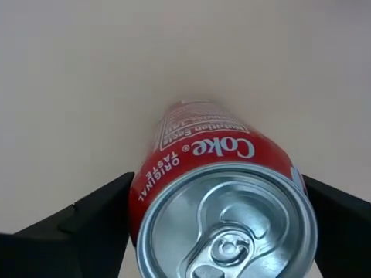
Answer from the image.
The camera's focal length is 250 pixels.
Operator: Quick one: depth of the tilted red Coke can located at 223,224?
A) 0.26 metres
B) 0.14 metres
C) 0.04 metres
D) 0.07 metres
Robot: D) 0.07 metres
Operator: What's the depth to the spot at pixel 218,87?
A) 0.38 metres
B) 0.80 metres
C) 0.08 metres
D) 0.18 metres
Robot: D) 0.18 metres
Operator: Check the photo: how much farther is the spot at pixel 64,135 than the spot at pixel 219,183?
A) 0.10 metres
B) 0.44 metres
C) 0.05 metres
D) 0.21 metres
Robot: A) 0.10 metres
Operator: Is the spot at pixel 183,234 nearer to the camera than the spot at pixel 182,58, or the other way round?
A) the spot at pixel 182,58
B) the spot at pixel 183,234
Robot: B) the spot at pixel 183,234
